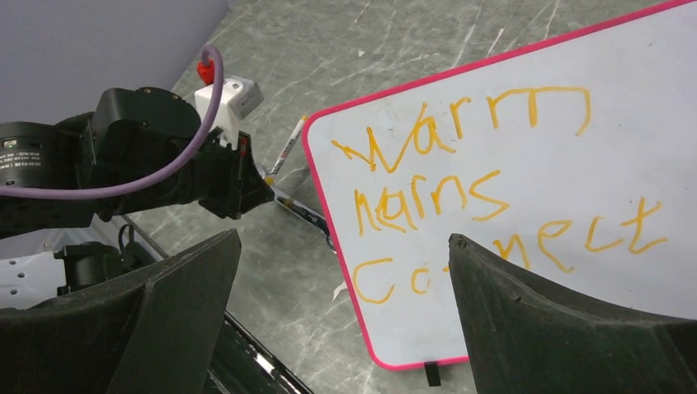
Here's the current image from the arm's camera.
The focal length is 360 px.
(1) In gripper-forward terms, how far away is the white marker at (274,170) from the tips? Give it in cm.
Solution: That'd be 26.5 cm.
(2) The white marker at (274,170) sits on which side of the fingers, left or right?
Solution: My answer: left.
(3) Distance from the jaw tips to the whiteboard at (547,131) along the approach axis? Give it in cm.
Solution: 15.3 cm more.
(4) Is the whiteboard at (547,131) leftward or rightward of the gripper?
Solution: Should be right.
